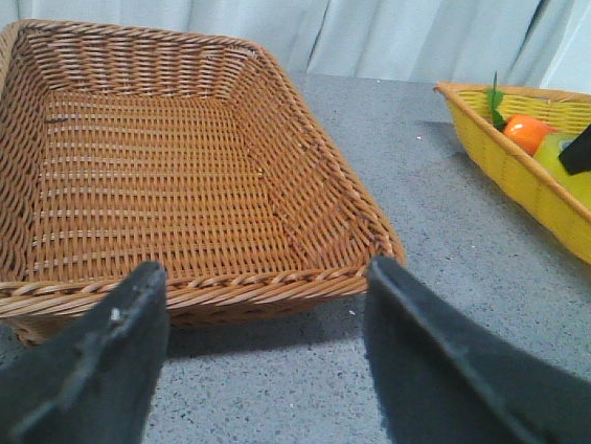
Input: If every pixel's x were replaced by width minus x, which side would the yellow basket near (521,177) land on, left or right?
Output: left
Input: Does the left side of the frame lie nearer to the yellow basket near (521,177) than the right side does?
Output: no
